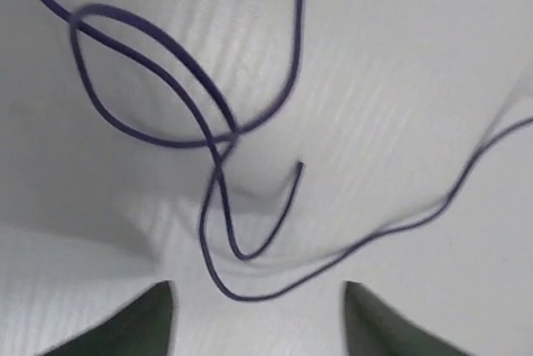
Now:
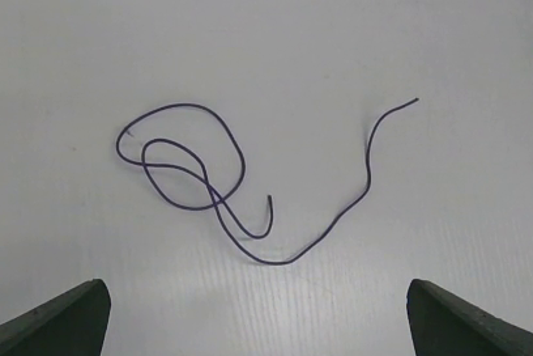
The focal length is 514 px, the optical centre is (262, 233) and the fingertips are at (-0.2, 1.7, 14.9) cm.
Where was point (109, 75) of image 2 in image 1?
out of view
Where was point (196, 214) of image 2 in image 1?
[149, 149]
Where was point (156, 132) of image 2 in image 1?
out of view
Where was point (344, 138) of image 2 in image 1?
[469, 106]
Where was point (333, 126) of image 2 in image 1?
[470, 76]
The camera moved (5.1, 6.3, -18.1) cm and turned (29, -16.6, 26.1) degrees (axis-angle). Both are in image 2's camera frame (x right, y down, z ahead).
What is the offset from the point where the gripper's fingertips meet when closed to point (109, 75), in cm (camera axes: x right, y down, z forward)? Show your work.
Match in image 1: out of view, so can't triangulate
Depth by eye ≈ 31.0 cm
Right of the camera = (x - centre x) · depth / focal length = (109 - 262) · 31.0 / 514 = -9.2 cm
Down from the camera = (y - centre y) · depth / focal length = (75 - 233) · 31.0 / 514 = -9.5 cm
Offset = (right, down, depth) - fingertips = (-9.2, -9.5, 31.0) - (-0.2, 1.7, 14.9) = (-9.0, -11.2, 16.1) cm
Between the fingers? no
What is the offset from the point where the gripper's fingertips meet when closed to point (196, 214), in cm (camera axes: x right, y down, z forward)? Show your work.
Match in image 1: (149, 149)
Lens distortion: small
Without the rotation = (149, 149) rotated by (-29, 16.6, -26.1) degrees = (331, 436)
Parallax in y = 436 - 214 = 222 px
Pixels from centre = 436 - 233 = 203 px
Depth = (focal length · move down - pixels from centre · move ahead) / parallax = (514 · 6.3 - 203 · (-18.1)) / 222 = (3238.2 - (-3674.3)) / 222 = 6912.5 / 222 = 31.1 cm
Right of the camera = (x - centre x) · depth / focal length = (196 - 262) · 31.1 / 514 = -4.0 cm
Down from the camera = (y - centre y) · depth / focal length = (214 - 233) · 31.1 / 514 = -1.1 cm
Offset = (right, down, depth) - fingertips = (-4.0, -1.1, 31.1) - (-0.2, 1.7, 14.9) = (-3.8, -2.8, 16.2) cm
Between the fingers? no
